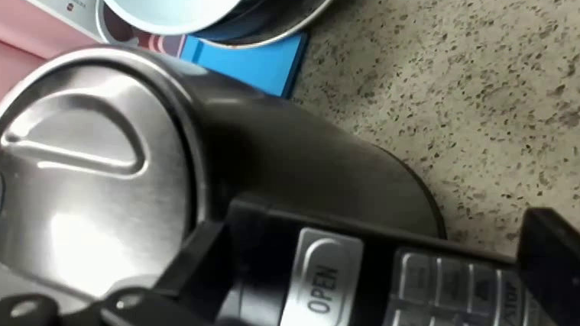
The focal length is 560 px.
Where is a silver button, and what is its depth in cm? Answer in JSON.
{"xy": [316, 312], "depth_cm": 15.5}
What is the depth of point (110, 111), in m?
0.185
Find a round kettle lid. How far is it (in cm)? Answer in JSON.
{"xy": [76, 201], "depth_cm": 18.5}
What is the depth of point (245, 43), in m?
0.410
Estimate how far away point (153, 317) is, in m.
0.106
